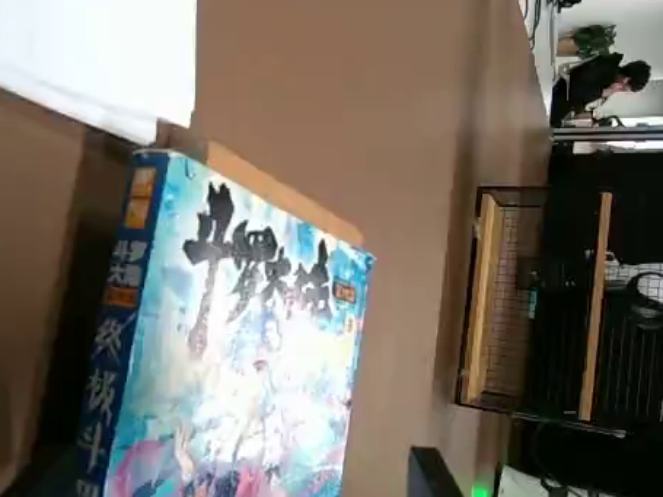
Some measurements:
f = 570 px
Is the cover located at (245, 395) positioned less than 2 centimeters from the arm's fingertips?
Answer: nope
